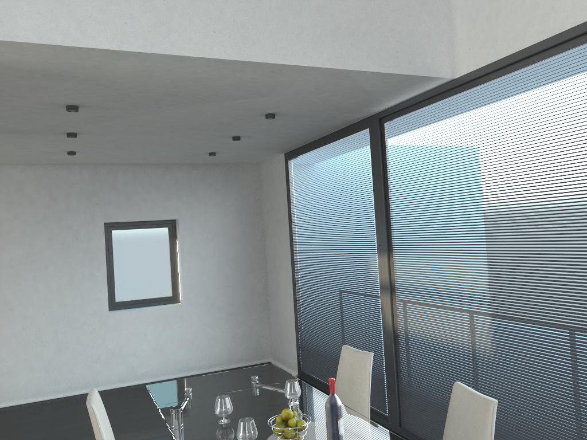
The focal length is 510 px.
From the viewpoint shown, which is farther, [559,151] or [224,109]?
[224,109]

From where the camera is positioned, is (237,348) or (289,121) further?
(237,348)

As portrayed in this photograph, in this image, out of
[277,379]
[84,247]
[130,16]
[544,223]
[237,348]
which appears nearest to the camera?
[130,16]

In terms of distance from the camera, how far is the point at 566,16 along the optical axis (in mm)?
2668

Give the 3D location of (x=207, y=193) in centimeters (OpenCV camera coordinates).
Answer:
(-113, -34, 670)

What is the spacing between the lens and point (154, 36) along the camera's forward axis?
264cm

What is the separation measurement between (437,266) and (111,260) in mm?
4247

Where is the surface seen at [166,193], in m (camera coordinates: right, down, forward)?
(-1.62, -0.33, 6.48)

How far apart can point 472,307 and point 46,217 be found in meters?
4.82

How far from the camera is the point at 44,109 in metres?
3.56

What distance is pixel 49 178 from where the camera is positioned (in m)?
5.95

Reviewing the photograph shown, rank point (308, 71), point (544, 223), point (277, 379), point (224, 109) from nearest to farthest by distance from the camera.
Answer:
point (544, 223) → point (308, 71) → point (277, 379) → point (224, 109)

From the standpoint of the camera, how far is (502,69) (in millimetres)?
3104

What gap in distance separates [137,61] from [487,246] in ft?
7.86

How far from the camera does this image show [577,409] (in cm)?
272

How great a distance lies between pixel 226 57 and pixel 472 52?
1.62 m

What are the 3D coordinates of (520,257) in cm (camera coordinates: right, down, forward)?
(134, 22, 300)

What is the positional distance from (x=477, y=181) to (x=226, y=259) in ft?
13.4

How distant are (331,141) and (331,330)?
1947 millimetres

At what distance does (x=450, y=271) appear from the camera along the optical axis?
3.57 meters

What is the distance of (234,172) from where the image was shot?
270 inches

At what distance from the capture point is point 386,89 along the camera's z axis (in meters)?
3.61

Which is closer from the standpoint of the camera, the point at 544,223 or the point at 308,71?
the point at 544,223
